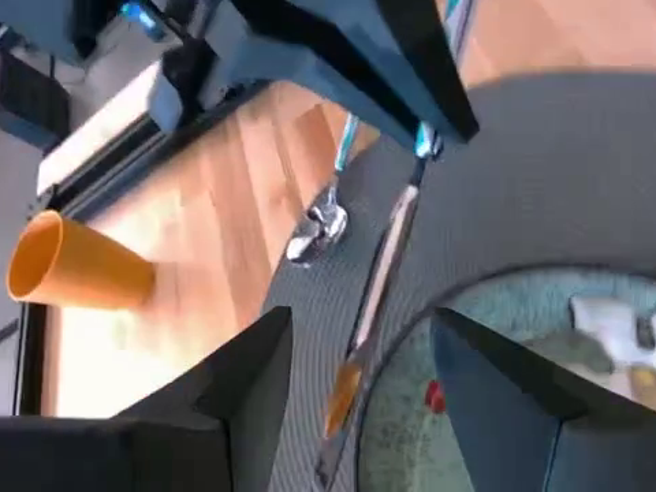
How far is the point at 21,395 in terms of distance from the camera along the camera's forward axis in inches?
18.62

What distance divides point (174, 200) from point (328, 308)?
23.7cm

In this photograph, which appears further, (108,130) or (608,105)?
(108,130)

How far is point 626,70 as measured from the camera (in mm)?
261

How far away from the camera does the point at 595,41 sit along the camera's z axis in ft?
0.910

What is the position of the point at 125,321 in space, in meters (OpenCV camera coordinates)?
(-0.205, 0.077, 0.444)

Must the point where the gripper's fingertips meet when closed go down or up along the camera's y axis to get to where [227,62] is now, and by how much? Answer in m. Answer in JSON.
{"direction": "up", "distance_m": 0.082}

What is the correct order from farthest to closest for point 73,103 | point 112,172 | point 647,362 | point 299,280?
point 73,103
point 112,172
point 299,280
point 647,362

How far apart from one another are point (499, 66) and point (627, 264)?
0.161 m

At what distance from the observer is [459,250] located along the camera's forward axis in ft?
0.922

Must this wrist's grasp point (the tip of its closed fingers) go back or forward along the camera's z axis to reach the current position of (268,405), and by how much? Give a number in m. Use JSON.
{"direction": "back", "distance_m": 0.044}

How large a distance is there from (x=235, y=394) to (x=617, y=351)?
0.225 m

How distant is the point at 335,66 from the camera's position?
0.464 feet

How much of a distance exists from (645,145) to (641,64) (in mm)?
53

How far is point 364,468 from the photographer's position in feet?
0.857

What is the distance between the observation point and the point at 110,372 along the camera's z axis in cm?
43.1

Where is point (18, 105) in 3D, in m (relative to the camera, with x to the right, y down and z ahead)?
(-1.630, -0.737, 2.315)

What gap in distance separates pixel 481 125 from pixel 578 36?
8.0 centimetres

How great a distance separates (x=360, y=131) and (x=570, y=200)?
0.167 metres

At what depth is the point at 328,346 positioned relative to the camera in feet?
1.012

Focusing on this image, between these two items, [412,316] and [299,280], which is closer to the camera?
[412,316]

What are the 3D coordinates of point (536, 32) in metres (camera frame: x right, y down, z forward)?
(0.142, -0.146, 0.302)

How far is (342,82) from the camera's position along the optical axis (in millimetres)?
143

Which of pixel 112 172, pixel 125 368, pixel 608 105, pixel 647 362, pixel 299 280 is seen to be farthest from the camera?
pixel 112 172

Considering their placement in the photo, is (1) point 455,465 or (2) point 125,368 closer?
(1) point 455,465

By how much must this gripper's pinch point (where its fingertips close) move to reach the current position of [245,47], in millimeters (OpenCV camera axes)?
(-37, -84, 33)

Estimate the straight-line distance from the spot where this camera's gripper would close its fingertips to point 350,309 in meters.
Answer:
0.201
